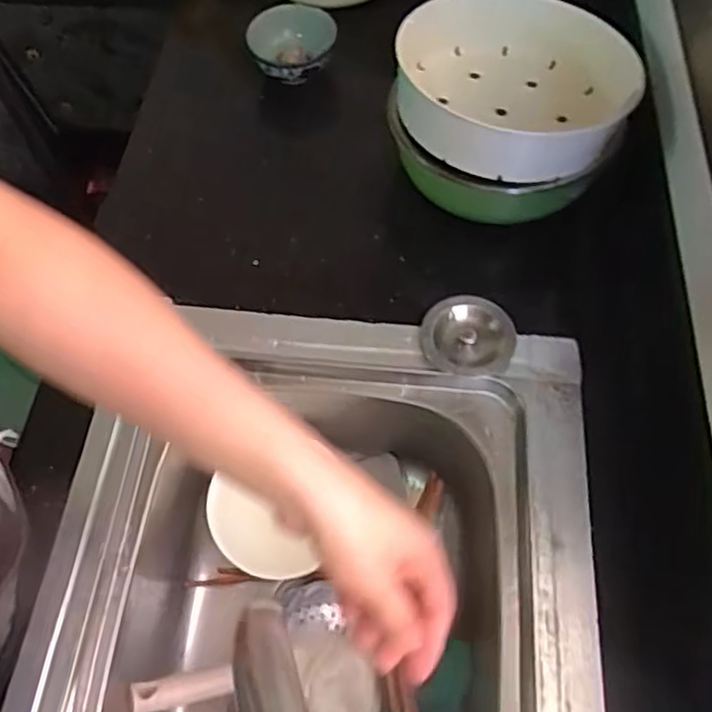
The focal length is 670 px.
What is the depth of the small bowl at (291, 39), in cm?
80.1
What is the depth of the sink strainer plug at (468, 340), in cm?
63.1
